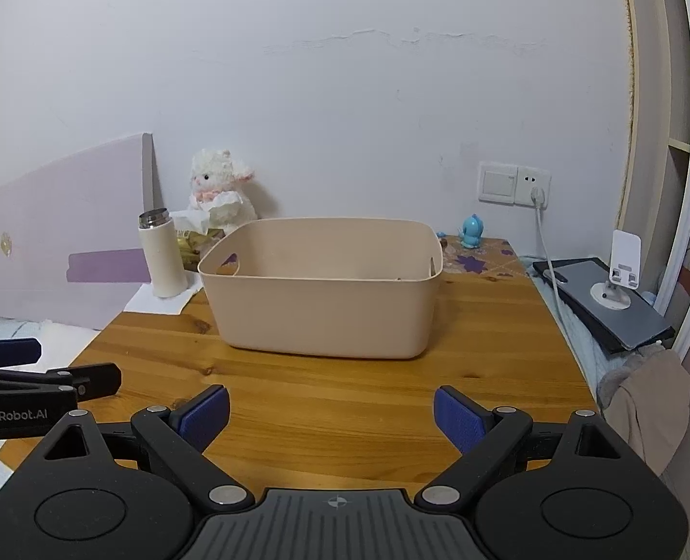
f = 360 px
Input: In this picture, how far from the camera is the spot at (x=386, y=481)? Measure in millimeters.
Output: 289 mm.
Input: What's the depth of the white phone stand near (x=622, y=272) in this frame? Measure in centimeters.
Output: 54.1 cm.
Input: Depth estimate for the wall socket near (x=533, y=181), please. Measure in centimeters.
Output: 72.5 cm.
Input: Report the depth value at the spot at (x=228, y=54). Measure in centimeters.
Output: 67.6 cm.
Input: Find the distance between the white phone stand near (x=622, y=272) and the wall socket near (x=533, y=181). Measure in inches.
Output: 11.6 in.
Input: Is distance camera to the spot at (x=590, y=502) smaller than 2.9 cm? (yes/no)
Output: No.
